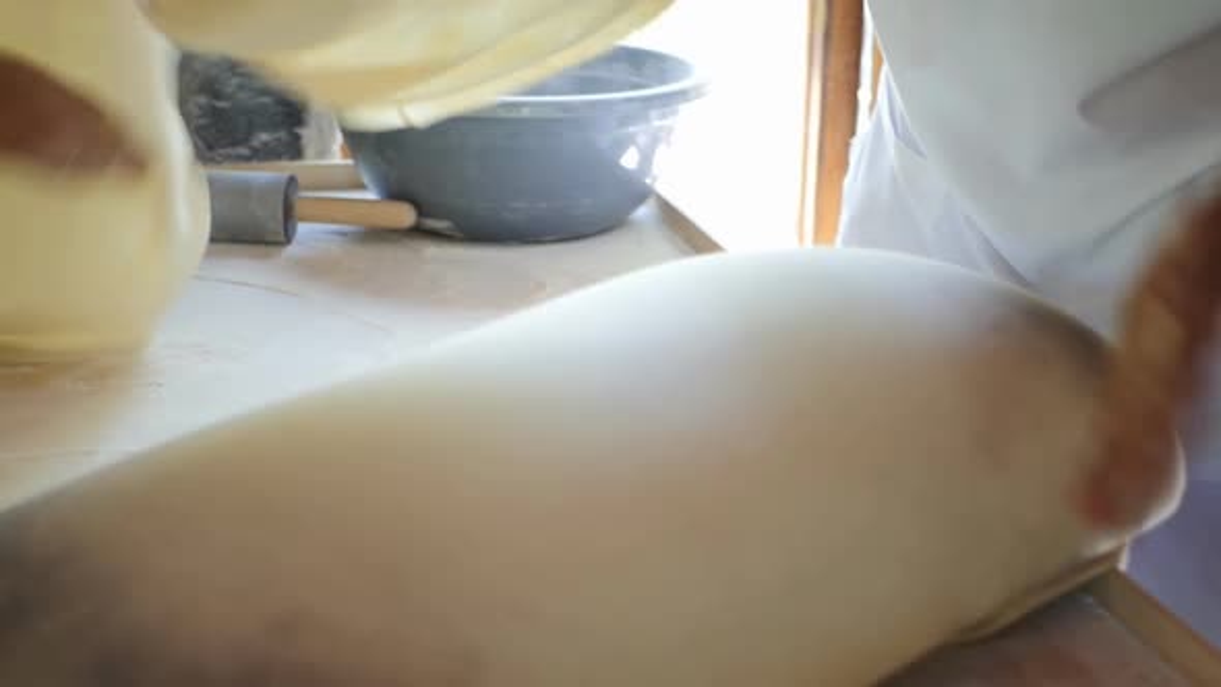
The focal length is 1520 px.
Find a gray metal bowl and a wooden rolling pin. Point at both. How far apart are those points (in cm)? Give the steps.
Gray metal bowl: at (539, 154), depth: about 150.9 cm
Wooden rolling pin: at (288, 207), depth: about 159.6 cm
Gap in the image plane: about 27.1 cm
Depth gap = 159.6 - 150.9 = 8.7 cm
Distance = sqrt(gap in the image plane^2 + depth gap^2) = sqrt(27.1^2 + 8.7^2) = 28.5 cm
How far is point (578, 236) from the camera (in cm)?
163.2
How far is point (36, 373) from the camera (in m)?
1.318
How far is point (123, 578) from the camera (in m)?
0.953
